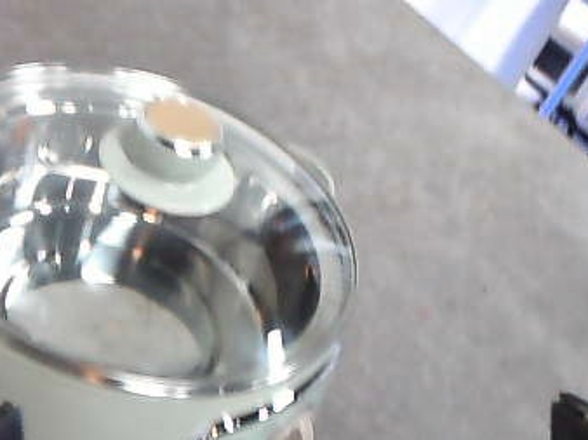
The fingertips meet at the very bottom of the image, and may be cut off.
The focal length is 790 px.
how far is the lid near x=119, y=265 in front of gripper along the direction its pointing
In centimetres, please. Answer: 39.0 centimeters.
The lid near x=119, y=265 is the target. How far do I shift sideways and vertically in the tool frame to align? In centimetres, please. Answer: 11.5 centimeters left, then 11.7 centimeters down.
